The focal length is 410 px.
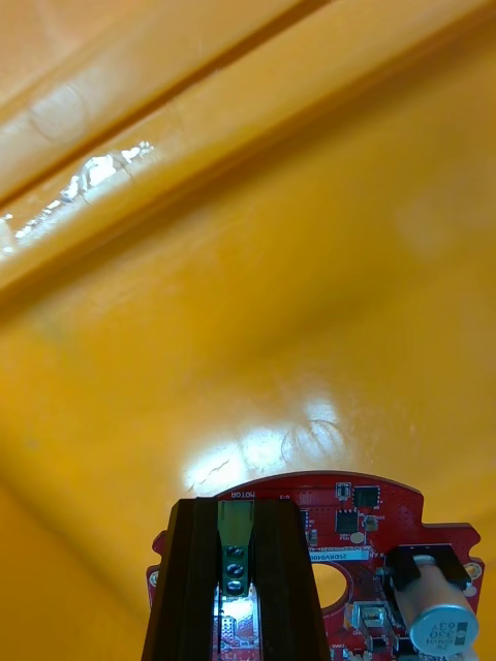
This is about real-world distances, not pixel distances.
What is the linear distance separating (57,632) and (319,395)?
173mm

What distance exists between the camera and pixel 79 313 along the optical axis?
0.169 metres

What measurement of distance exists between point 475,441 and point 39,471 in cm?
21.8

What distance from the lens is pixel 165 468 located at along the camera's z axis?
201 millimetres

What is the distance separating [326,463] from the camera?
20.2cm

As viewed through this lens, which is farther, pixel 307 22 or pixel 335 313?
pixel 335 313

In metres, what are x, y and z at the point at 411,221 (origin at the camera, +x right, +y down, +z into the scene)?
(0.068, -0.039, 0.159)

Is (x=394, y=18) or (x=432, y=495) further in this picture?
(x=432, y=495)

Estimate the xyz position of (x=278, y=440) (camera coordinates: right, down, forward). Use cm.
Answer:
(2.0, 5.8, 19.6)

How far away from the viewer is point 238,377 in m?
0.183

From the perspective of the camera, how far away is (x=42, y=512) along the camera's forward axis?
0.211 metres

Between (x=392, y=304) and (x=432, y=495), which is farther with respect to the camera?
(x=432, y=495)

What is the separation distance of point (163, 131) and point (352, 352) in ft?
0.387

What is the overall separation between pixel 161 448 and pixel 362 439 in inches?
3.84

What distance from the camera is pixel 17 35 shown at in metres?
0.132

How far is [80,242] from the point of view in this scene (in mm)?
158

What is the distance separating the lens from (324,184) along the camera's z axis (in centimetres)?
15.3

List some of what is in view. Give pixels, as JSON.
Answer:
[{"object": "round red circuit board", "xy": [352, 516]}]
